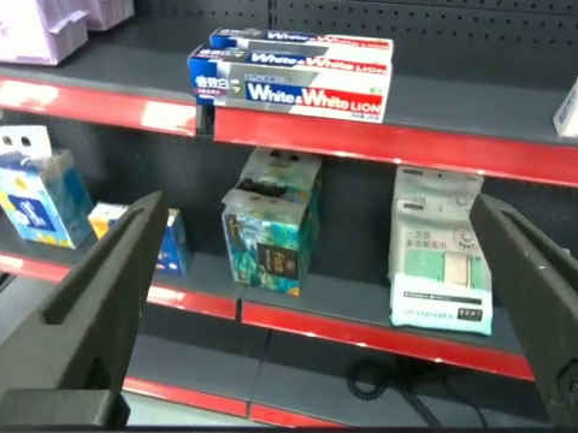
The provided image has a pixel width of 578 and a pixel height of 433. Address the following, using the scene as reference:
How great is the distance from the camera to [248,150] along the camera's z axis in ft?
2.788

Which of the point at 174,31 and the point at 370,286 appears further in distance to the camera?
the point at 370,286

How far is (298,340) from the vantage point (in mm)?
1049

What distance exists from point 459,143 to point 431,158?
32 mm

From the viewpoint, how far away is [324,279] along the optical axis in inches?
30.24

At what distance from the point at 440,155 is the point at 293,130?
16.8cm

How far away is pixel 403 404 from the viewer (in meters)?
0.934

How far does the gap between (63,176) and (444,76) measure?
0.676 metres

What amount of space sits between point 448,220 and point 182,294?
1.692 feet

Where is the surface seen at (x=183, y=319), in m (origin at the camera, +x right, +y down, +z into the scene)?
(-0.288, 0.285, 1.088)

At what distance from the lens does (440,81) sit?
522mm

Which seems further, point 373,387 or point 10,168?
point 373,387

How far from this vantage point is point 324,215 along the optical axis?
0.897 meters

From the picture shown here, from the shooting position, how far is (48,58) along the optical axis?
1.704 ft

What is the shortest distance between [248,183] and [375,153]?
28.3 centimetres

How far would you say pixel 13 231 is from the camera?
84.9 centimetres

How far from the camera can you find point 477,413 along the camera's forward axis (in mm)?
944

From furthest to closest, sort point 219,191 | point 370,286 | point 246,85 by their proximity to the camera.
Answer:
point 219,191, point 370,286, point 246,85

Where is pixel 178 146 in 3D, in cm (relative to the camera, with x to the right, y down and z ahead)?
(-24.4, -15.7, 88.9)

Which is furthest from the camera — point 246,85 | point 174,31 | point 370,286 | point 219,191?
point 219,191

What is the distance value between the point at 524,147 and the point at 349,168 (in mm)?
438

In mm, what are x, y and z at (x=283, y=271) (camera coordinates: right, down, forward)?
(-7, 96, 691)
